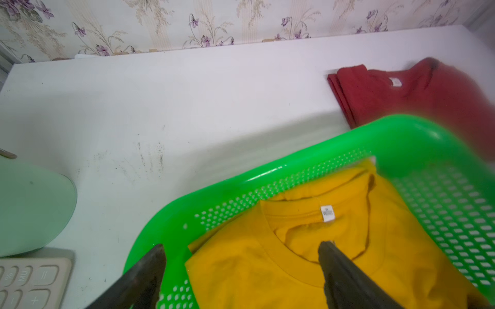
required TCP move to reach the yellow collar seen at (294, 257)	Right: 5.8 centimetres, then down: 10.2 centimetres, then forward: 6.4 centimetres
